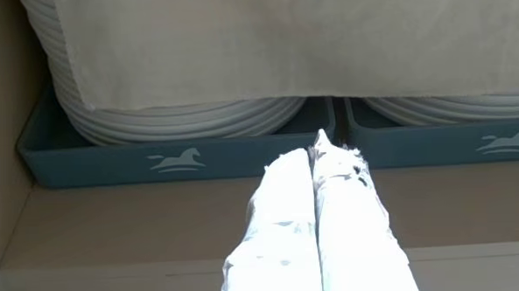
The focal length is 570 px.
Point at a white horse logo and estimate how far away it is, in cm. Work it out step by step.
Position in the image: (183, 162)
Opposite edges: (151, 167), (194, 158)
Span in pixels = sqrt((194 - 151)^2 + (167 - 158)^2) = 44 px
Physical span ≈ 3.6 cm
Distance from the camera = focal length * physical span / span in pixels = 570 * 3.6 / 44 = 46.6 cm
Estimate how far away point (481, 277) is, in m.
0.411
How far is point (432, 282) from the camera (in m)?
0.411
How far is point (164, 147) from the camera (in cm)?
43.1
